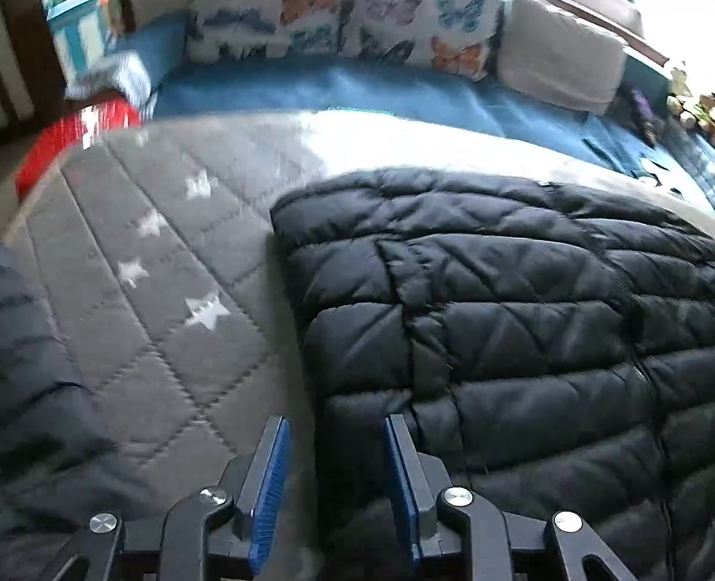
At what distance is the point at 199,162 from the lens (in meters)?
0.287

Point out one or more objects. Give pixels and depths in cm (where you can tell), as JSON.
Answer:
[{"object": "black quilted puffer jacket", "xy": [548, 331], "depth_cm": 17.3}, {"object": "red box", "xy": [86, 131]}]

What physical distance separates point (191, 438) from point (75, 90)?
1.181m

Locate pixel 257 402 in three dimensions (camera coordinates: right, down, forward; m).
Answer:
(-0.051, 0.057, 0.180)

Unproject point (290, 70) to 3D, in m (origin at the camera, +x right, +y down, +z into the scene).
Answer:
(-0.221, -0.787, 1.138)

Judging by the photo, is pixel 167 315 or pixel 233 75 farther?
pixel 233 75

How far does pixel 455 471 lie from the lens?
127mm

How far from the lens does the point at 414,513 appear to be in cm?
6.8

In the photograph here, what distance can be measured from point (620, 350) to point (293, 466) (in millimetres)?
193

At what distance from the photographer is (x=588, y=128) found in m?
1.198

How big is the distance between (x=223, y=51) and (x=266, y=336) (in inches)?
58.27

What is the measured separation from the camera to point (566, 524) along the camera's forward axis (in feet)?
0.193

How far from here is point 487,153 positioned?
325 millimetres

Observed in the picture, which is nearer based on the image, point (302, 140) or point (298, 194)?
point (298, 194)

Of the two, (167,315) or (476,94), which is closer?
(167,315)

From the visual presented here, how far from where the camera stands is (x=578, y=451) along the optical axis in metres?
0.137

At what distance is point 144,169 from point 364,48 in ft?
4.349

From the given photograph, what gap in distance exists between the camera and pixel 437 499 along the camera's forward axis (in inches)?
2.85
